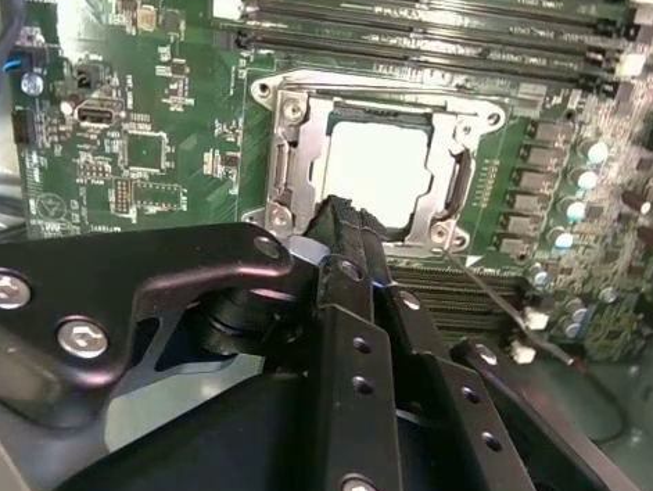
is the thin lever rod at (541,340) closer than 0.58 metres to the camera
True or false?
true

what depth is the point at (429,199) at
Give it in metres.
From the viewpoint of this photo, the point at (429,199) is 0.233 metres away.

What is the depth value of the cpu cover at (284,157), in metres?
The photo places the cpu cover at (284,157) at a depth of 0.222 metres.

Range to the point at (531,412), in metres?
Along the camera's viewing axis, the point at (531,412) is 0.104 metres out.

